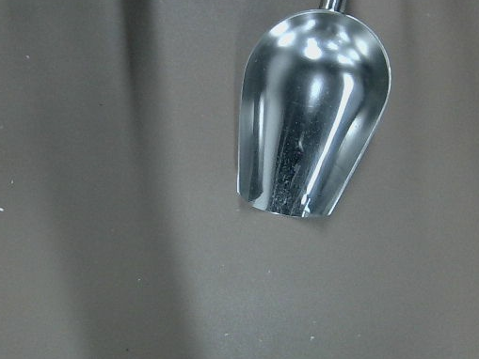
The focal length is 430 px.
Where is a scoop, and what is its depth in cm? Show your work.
Pixel: (312, 121)
Endpoints: (246, 65), (389, 89)
Span in the image = sqrt((389 - 246)**2 + (89 - 65)**2) = 145 px
Real span ~ 9.6 cm
Distance = focal length * real span / span in the image = 430 * 9.6 / 145 = 28.5 cm
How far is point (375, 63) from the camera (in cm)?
28.5
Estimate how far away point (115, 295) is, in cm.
34.0
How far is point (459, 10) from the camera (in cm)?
31.8
